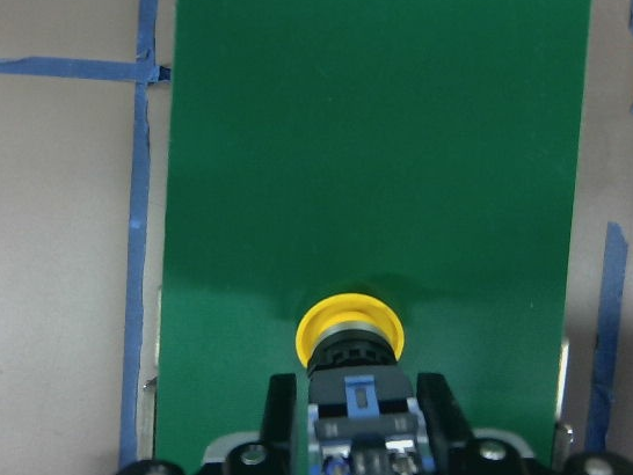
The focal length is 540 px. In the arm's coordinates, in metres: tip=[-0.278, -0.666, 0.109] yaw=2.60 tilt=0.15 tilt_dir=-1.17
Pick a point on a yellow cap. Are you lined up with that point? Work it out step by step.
Yellow cap: pixel (346, 307)
Going straight down, the gripper lands at: (355, 409)
Offset right in the image ≈ -0.004 m
Offset up in the image ≈ 0.024 m
Image right, in the arm's axes = (cos(yaw), sin(yaw)) = (cos(2.60), sin(2.60)) = (-0.857, 0.516)
Image up, in the arm's axes = (-sin(yaw), cos(yaw)) = (-0.516, -0.857)
Move = offset right * image right + offset up * image up = -0.004 * (-0.857, 0.516) + 0.024 * (-0.516, -0.857) = (-0.009, -0.023) m
Goal = tip + move = (-0.278, -0.666) + (-0.009, -0.023) = (-0.287, -0.689) m
Length of the move = sqrt((-0.009)^2 + (-0.023)^2) = 0.025 m
Lined up (within 0.02 m)? 0.025 >= 0.02, so no
